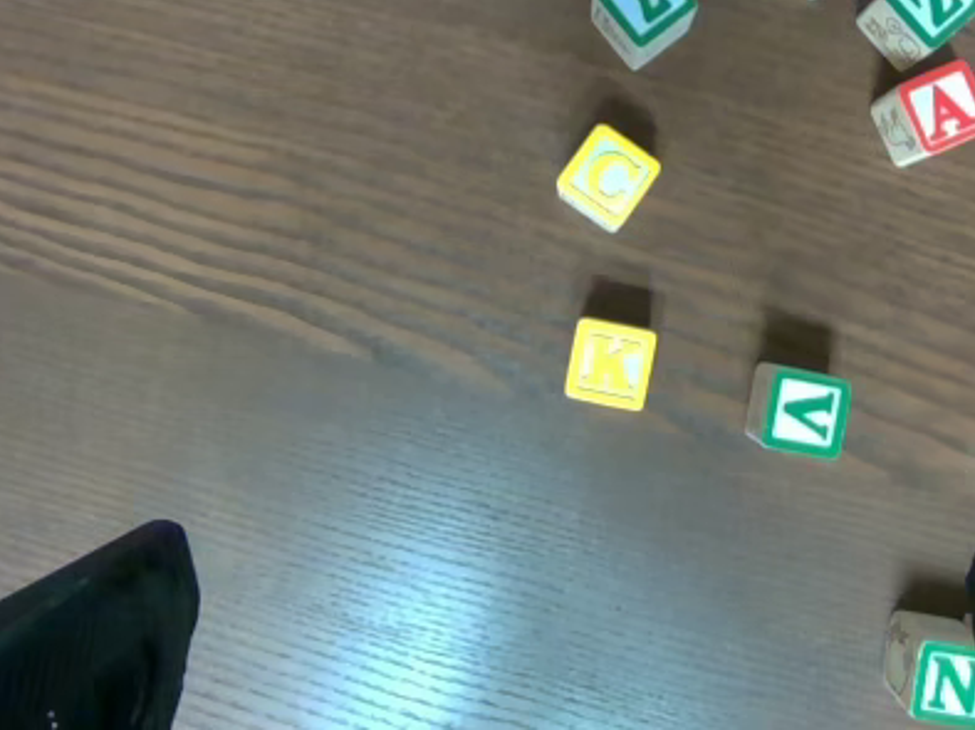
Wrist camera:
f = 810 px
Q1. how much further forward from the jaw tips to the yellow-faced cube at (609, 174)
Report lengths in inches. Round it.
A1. 9 in.

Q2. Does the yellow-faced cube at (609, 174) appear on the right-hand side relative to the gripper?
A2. Yes.

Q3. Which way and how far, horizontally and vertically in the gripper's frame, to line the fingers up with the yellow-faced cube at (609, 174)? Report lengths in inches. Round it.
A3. 1 in right, 1 in down.

